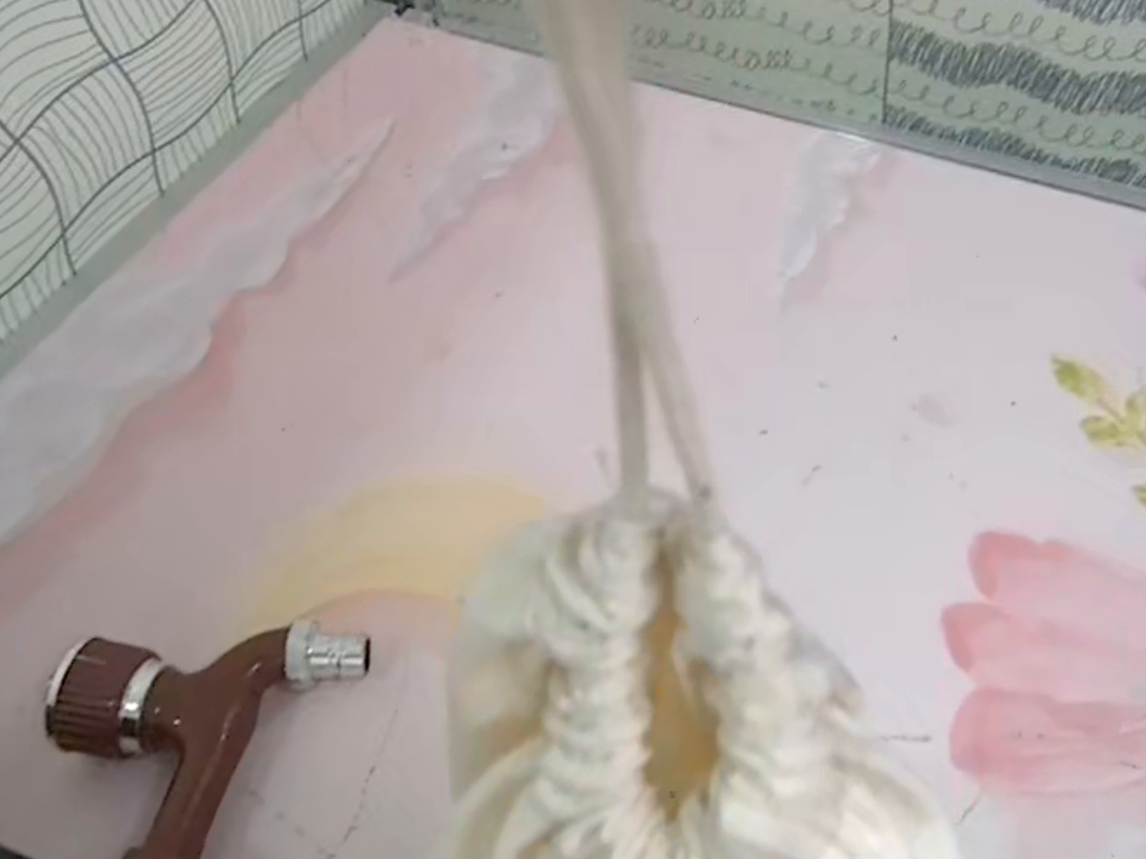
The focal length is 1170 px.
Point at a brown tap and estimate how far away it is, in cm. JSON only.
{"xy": [120, 703], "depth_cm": 41.4}
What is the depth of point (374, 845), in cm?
40.8
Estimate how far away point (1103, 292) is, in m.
0.561
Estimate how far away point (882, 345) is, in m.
0.547
